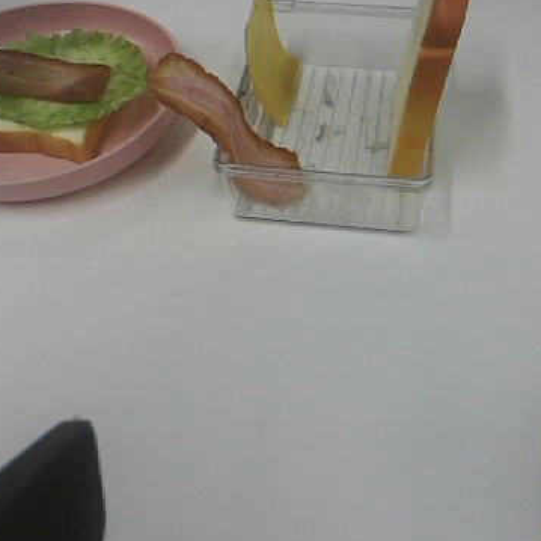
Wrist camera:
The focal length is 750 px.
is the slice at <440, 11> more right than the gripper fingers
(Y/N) Y
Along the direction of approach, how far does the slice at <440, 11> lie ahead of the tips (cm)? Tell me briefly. 34.6 centimetres or so.
